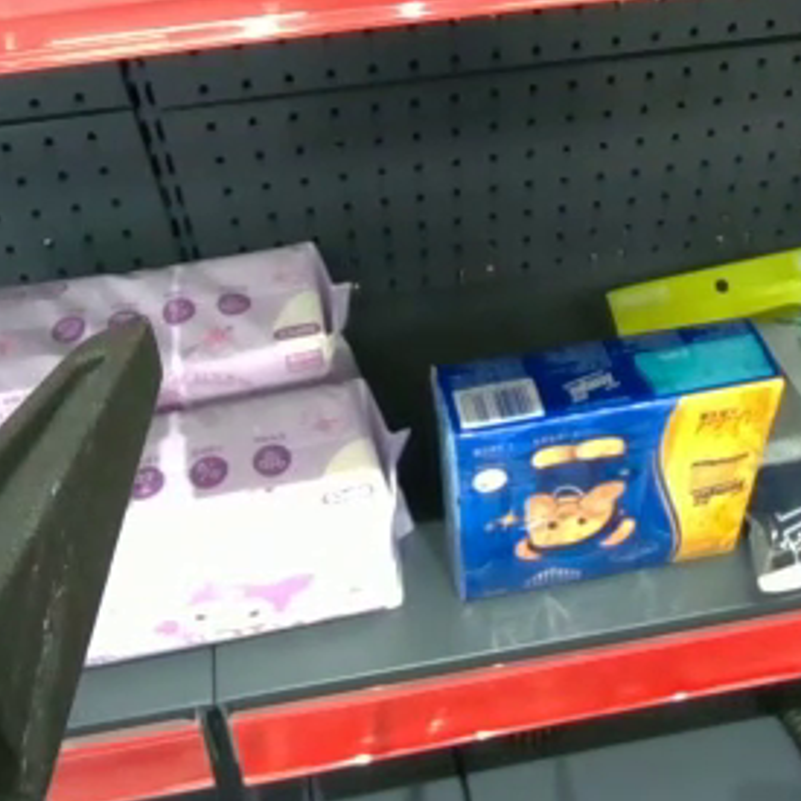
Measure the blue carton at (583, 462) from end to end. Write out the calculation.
Actual size ~ 16.6 cm
Endpoints: (446, 484), (774, 433)
Apparent size = sqrt((774 - 446)**2 + (484 - 433)**2) = 332 px
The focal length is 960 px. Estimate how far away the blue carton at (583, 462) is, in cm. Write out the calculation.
Distance = focal length * actual size / apparent size = 960 * 16.6 / 332 = 48.0 cm
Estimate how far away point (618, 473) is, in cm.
47.2
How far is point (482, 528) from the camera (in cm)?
48.4
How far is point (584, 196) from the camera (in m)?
0.69
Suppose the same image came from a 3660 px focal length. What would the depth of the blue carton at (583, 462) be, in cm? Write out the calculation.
Distance = focal length * actual size / apparent size = 3660 * 16.6 / 332 = 183.0 cm
